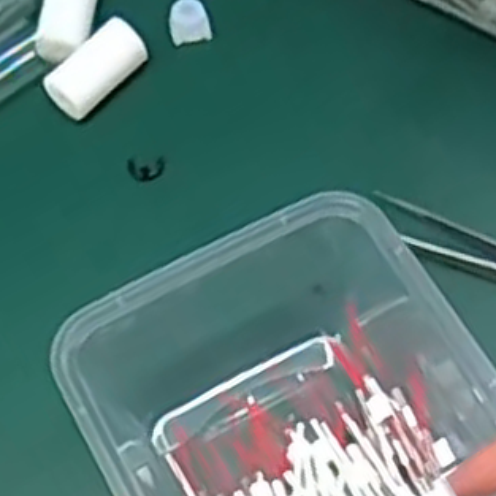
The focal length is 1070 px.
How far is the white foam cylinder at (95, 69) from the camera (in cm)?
43.2
